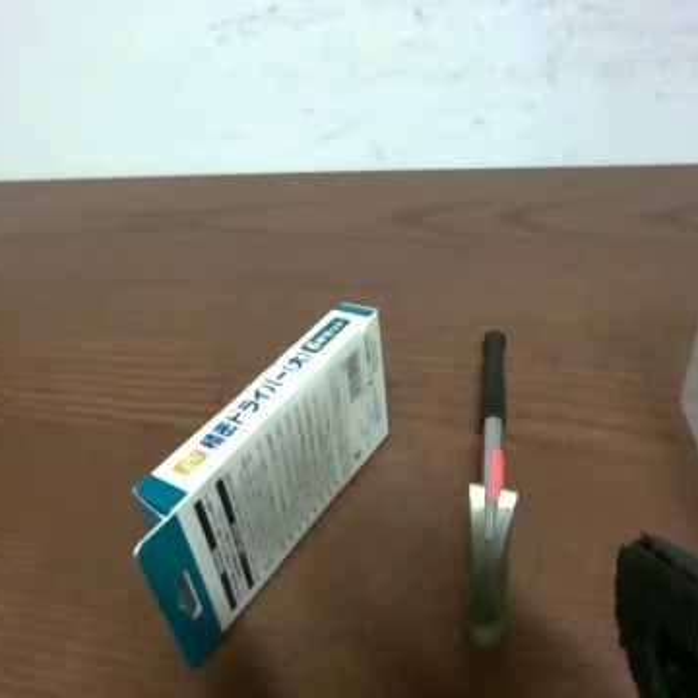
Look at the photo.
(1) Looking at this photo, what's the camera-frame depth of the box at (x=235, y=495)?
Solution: ~23.0 cm.
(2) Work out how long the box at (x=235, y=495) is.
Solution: ~14.4 cm.
